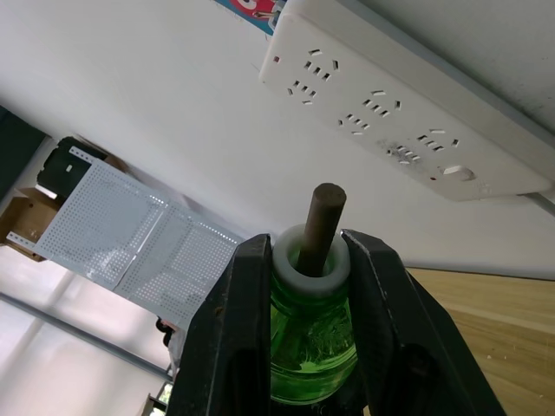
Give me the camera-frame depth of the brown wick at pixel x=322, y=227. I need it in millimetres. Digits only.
79
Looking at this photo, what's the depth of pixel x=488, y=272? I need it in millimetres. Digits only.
392
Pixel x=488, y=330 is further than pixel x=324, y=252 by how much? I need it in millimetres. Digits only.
241
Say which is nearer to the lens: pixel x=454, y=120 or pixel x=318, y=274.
pixel x=318, y=274
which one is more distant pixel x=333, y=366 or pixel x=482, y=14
pixel x=482, y=14
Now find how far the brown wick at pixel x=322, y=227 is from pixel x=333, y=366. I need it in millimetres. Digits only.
45
